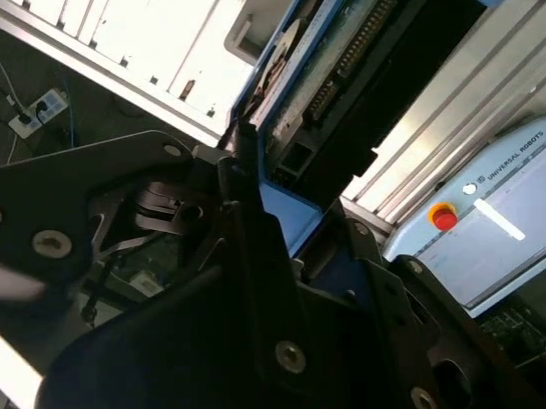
**Need depth of the disk at x=335, y=61 from the camera.**
12 cm

**How far away does pixel x=371, y=283 sit from the point where this was shot?**
10 cm

**Answer this for the image: pixel x=169, y=197 closer to the camera than pixel x=442, y=276? True or false?**
true

**Compare the depth of pixel x=45, y=75 and pixel x=508, y=195; which is closer to the camera?**
pixel x=508, y=195

**Do you think pixel x=420, y=23 or pixel x=491, y=272 is closer to the camera?**
pixel x=420, y=23

